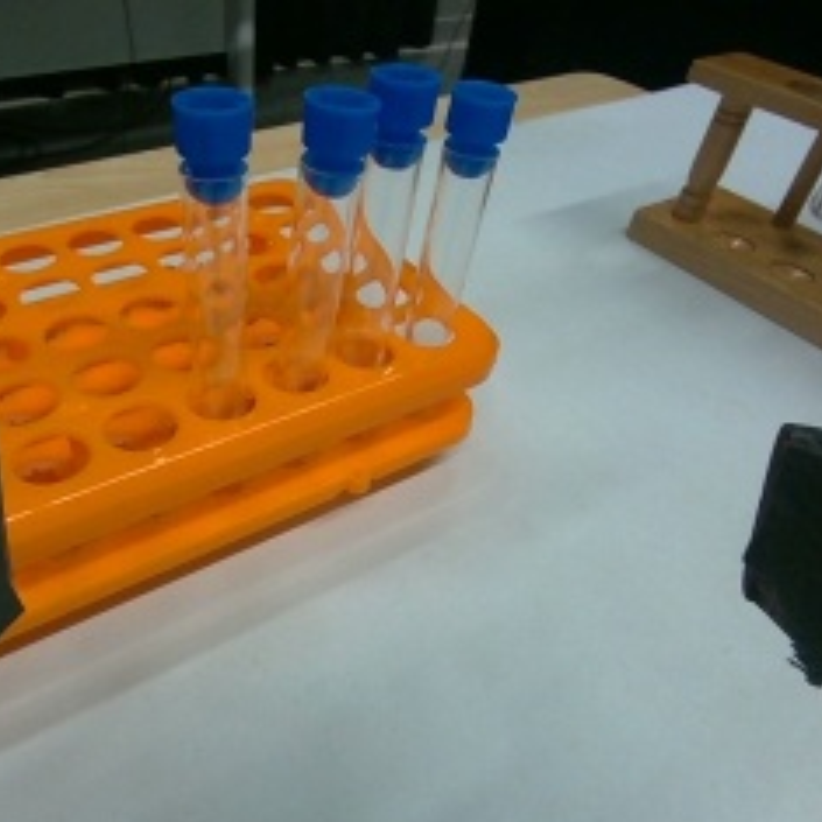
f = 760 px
Does the left side of the frame lie nearer to the blue-capped test tube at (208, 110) than the right side does?
(A) no
(B) yes
Answer: (B) yes
If you cut the photo vertically between the blue cap at (344, 110) and the blue-capped test tube, would the blue-capped test tube be on the right-hand piece?
(A) yes
(B) no
Answer: (B) no
